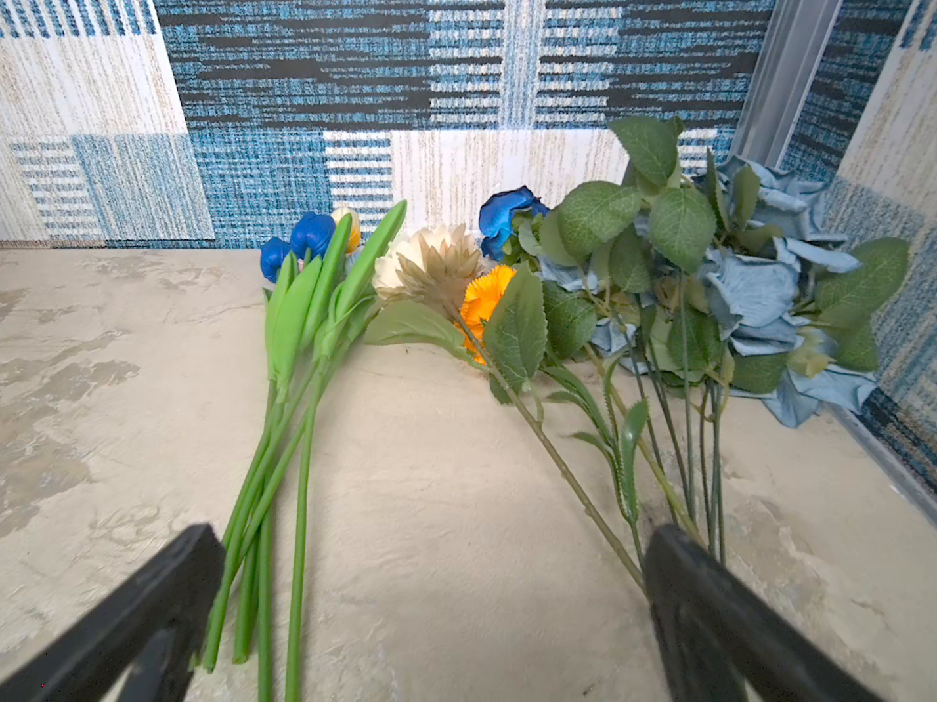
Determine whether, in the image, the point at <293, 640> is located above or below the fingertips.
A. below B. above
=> A.
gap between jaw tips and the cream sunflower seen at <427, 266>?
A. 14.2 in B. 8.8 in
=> B.
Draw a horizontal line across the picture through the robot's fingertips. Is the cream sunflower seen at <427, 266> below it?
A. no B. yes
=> A.
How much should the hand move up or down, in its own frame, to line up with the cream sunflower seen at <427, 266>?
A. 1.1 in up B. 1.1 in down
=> B.
